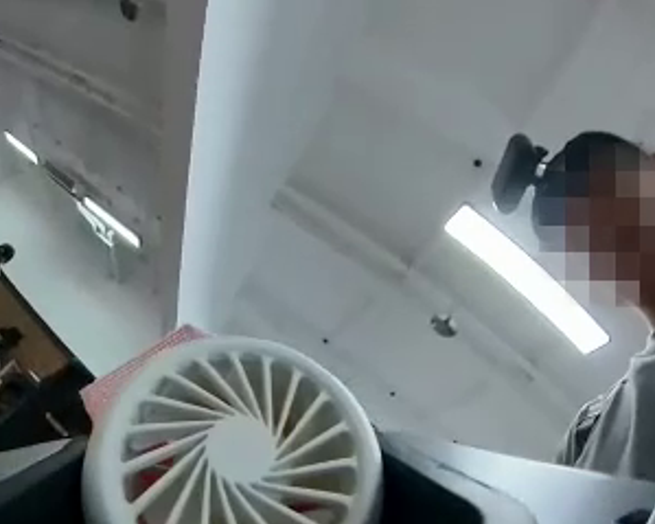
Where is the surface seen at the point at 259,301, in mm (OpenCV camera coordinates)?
(-863, 515, 4227)

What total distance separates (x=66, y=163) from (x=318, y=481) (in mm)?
5996

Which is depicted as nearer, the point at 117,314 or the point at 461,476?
the point at 461,476

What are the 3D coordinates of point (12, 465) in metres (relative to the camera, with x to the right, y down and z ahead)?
(-0.065, 0.046, 0.043)

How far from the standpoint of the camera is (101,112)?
3.44m

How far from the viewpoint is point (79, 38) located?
2844 millimetres

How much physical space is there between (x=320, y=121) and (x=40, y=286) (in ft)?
14.79

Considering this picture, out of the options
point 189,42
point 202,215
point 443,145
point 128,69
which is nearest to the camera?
point 189,42

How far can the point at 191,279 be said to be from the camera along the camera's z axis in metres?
2.50

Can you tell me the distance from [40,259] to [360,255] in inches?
185.51

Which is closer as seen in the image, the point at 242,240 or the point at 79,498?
the point at 79,498

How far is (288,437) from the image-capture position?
0.08 metres

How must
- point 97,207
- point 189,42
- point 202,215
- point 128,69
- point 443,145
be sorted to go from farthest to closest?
1. point 97,207
2. point 128,69
3. point 443,145
4. point 202,215
5. point 189,42

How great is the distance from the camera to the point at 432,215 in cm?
290.4

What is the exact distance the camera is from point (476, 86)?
2.23 meters

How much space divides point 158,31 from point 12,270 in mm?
4083

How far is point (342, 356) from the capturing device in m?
4.10

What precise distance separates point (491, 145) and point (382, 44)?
1.06 metres

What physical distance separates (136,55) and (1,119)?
387.2 cm

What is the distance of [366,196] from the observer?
303.7 cm

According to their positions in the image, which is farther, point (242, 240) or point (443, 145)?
point (242, 240)

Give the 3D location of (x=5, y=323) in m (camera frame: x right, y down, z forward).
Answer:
(-4.328, 0.844, 3.097)

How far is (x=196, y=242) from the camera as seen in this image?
216.8cm
